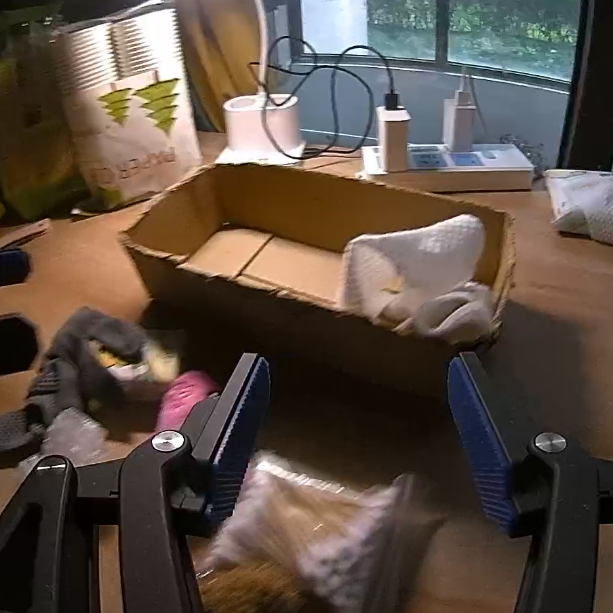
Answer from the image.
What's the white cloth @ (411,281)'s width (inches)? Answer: about 2.7 inches
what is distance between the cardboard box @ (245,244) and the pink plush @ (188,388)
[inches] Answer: about 6.6 inches
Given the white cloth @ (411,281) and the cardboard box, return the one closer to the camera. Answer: the white cloth
